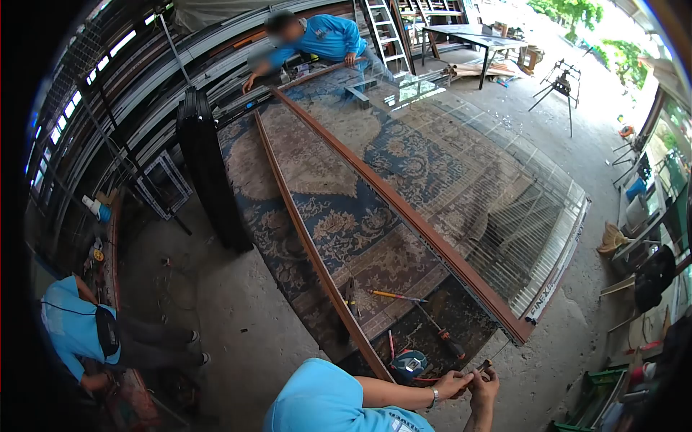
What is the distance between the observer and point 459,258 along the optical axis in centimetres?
59.2

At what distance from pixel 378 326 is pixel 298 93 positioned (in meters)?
1.503

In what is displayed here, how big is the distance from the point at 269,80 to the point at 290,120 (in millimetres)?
851

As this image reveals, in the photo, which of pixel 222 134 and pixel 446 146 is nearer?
pixel 446 146

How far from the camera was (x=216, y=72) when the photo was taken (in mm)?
1566

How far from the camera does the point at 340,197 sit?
818mm

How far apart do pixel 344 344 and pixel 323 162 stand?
715mm

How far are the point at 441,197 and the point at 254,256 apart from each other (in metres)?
1.350

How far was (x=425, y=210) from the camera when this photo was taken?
0.753 meters

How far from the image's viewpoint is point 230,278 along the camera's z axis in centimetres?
137.9

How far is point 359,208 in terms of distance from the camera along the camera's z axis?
785mm

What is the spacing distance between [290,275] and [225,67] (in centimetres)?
241.0

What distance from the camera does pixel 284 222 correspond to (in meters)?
0.768

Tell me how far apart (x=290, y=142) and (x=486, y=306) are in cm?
107.8

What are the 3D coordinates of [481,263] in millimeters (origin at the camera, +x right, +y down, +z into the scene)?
(365, 161, 624)

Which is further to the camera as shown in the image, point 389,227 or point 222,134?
point 222,134

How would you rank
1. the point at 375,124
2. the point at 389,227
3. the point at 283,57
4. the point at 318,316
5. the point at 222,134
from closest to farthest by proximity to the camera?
1. the point at 318,316
2. the point at 389,227
3. the point at 375,124
4. the point at 222,134
5. the point at 283,57

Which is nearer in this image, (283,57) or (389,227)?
(389,227)

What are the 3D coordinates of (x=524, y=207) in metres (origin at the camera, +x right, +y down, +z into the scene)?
(0.587, -0.018, 0.677)

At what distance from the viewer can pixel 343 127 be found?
107.3cm

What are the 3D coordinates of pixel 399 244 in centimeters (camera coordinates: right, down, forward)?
(10.4, 10.3, 69.6)

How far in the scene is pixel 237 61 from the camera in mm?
1727

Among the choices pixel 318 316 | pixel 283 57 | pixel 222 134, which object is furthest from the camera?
pixel 283 57
